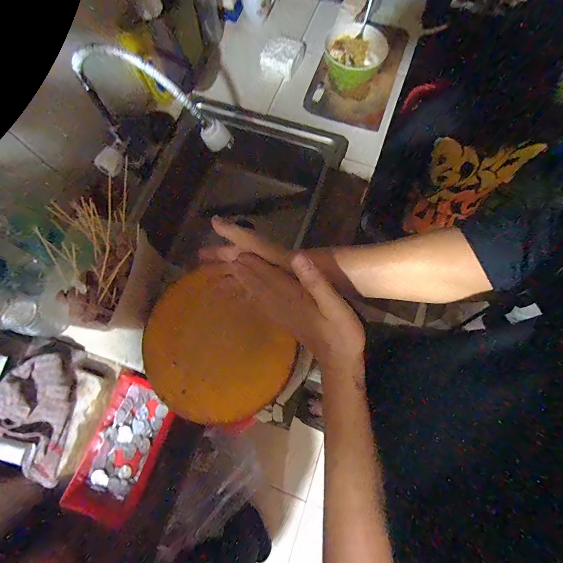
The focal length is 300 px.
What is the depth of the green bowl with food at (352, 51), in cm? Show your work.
Edge pixels: (350, 22), (350, 90)
Physical span ≈ 16.9 cm
Span in pixels = 90 − 22 = 68 px
Depth = focal length × physical span ÷ span in pixels = 300 × 16.9 ÷ 68 = 74.6 cm
